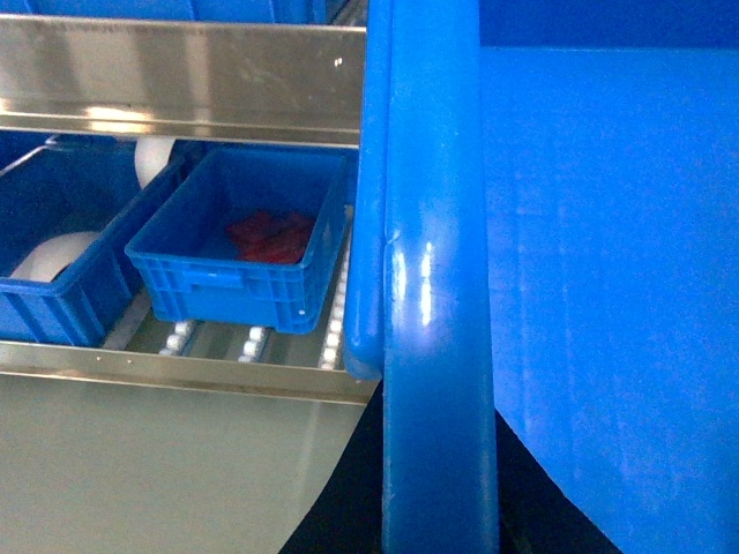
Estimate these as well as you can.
Of the spot at pixel (714, 279) and the spot at pixel (230, 61), the one in front from the camera's view is the spot at pixel (714, 279).
Looking through the camera, the spot at pixel (443, 425) is about 6.4 centimetres away.
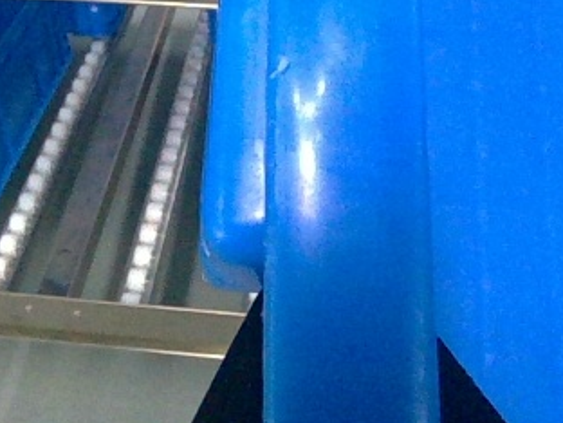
Of the spot at pixel (545, 393) and the spot at pixel (6, 107), the one in front from the camera's view is the spot at pixel (545, 393).
Looking through the camera, the spot at pixel (484, 206) is about 22.5 centimetres away.
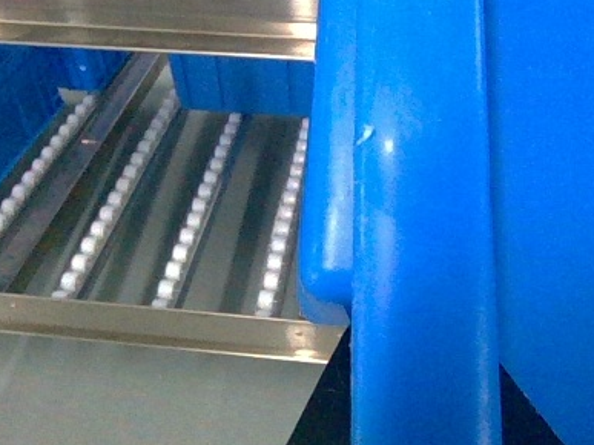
Of the spot at pixel (473, 0) and the spot at pixel (200, 223), the one in front from the camera's view is the spot at pixel (473, 0).
Looking through the camera, the spot at pixel (363, 77) is about 7.3 centimetres away.
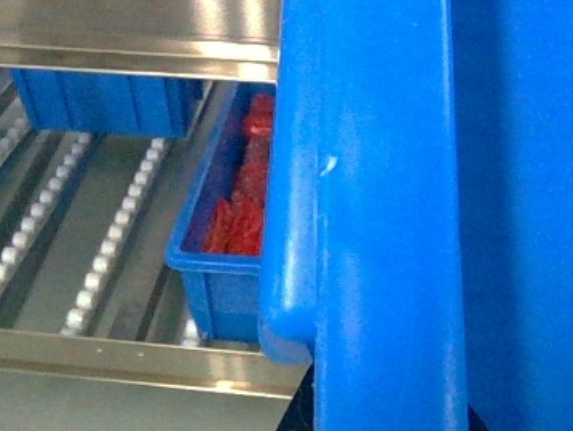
Of the spot at pixel (454, 270) and the spot at pixel (43, 48), the one in front from the camera's view is the spot at pixel (454, 270).
Looking through the camera, the spot at pixel (294, 176) is about 7.5 centimetres away.
